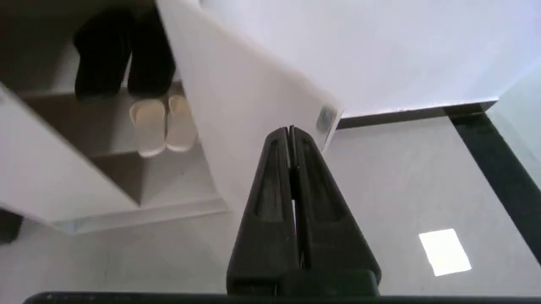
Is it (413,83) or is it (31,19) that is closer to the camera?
(31,19)

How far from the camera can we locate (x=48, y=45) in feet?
2.03

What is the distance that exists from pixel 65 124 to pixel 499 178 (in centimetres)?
161.1

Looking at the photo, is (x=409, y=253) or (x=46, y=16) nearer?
(x=46, y=16)

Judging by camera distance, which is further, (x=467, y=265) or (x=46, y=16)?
(x=467, y=265)

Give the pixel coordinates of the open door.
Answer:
(245,110)

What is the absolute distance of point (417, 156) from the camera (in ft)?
3.96

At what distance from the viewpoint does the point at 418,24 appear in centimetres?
86.4

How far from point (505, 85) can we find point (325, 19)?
997mm

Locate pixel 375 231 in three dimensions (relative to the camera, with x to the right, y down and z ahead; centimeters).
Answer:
(41.6, 32.0, 105.3)

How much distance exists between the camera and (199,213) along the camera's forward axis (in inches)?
42.68

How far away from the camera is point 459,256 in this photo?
1005 millimetres

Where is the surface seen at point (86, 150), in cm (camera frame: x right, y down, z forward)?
(-49.8, 0.6, 75.7)

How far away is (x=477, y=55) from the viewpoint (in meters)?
1.02

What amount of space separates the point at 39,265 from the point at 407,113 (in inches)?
64.00

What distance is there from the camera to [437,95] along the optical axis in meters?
1.20

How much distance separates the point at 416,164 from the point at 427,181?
0.09 m

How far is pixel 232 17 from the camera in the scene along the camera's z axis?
73.7cm
